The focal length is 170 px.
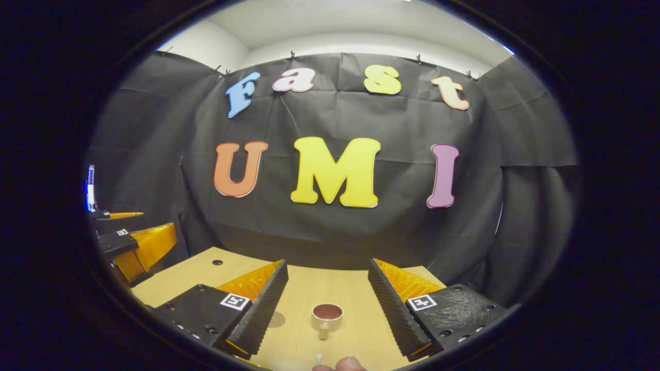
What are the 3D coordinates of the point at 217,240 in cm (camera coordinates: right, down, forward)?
(-60.3, 30.5, 68.8)

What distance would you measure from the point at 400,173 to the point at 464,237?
524 millimetres

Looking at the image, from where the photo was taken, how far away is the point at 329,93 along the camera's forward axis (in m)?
0.707

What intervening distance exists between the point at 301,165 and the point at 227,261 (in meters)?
0.618

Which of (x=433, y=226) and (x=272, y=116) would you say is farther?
(x=272, y=116)

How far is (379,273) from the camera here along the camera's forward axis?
11.8cm

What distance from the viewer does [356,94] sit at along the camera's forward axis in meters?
0.694

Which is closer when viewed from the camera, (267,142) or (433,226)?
(433,226)

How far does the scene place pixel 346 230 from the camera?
65.5 cm

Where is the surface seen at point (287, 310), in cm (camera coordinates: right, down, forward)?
(-13.3, 42.3, 36.3)

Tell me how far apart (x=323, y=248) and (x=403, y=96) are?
3.072 feet

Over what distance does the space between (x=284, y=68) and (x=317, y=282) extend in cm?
130.8

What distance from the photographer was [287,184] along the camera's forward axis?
2.252 feet

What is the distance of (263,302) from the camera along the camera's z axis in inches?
3.00

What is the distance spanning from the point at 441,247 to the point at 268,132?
1044mm

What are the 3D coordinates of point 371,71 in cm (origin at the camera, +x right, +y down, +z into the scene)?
(23.1, -76.3, 69.0)

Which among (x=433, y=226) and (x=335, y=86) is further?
(x=335, y=86)

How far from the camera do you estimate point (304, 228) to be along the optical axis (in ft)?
2.196

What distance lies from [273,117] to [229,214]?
57.6cm

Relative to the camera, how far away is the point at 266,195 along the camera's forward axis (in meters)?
0.685

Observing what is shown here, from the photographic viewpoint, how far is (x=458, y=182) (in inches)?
23.47
